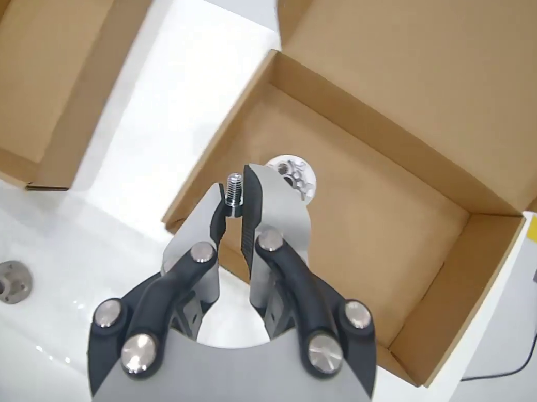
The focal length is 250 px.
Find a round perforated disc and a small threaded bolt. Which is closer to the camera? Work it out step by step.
Round perforated disc: at (300, 181), depth ≈ 25.5 cm
Small threaded bolt: at (233, 196), depth ≈ 12.2 cm
Depths: 12.2 < 25.5
Answer: small threaded bolt
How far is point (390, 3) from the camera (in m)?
0.214
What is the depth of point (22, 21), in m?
0.322
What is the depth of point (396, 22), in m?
0.218
